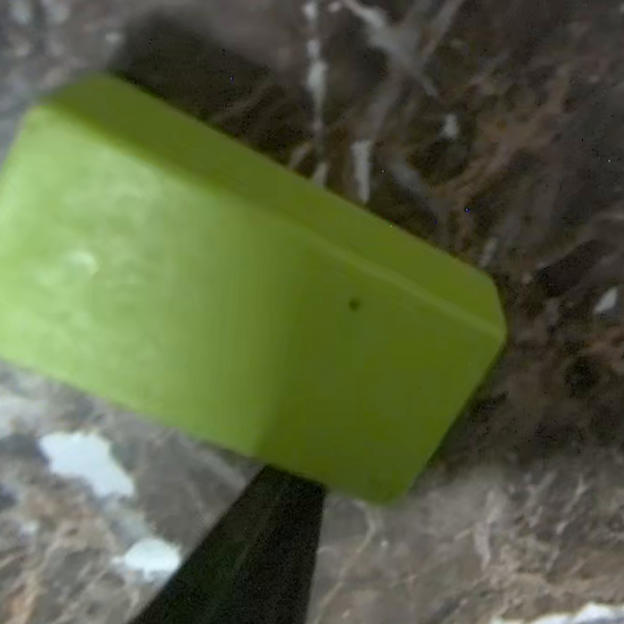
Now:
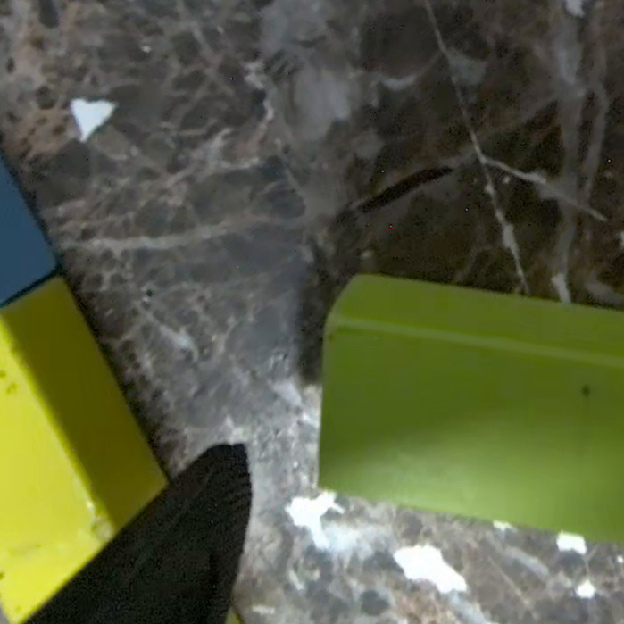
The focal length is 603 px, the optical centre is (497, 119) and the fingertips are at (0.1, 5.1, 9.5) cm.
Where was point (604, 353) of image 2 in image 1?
[385, 269]
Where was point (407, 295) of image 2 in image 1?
[150, 116]
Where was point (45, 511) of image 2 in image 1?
out of view
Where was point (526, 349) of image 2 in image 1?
[294, 233]
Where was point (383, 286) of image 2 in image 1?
[119, 94]
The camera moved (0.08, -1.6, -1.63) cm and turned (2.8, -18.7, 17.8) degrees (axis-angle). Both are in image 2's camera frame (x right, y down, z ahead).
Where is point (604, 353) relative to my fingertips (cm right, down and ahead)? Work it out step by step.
In image 1: (385, 269)
Lens distortion: small, but non-square pixels can throw off triangulation
Depth by eye ≈ 8.9 cm
Right of the camera ≈ 1.6 cm
Down from the camera ≈ 3.2 cm
Offset = (right, down, depth) - fingertips = (1.6, 3.2, 8.9) - (0.1, 5.1, 9.5) = (1.5, -1.9, -0.6) cm
Between the fingers? no
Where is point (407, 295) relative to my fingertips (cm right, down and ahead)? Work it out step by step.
In image 1: (150, 116)
Lens distortion: small, but non-square pixels can throw off triangulation
Depth by eye ≈ 9.7 cm
Right of the camera ≈ -1.4 cm
Down from the camera ≈ 2.6 cm
Offset = (right, down, depth) - fingertips = (-1.4, 2.6, 9.7) - (0.1, 5.1, 9.5) = (-1.5, -2.5, 0.2) cm
Between the fingers? no
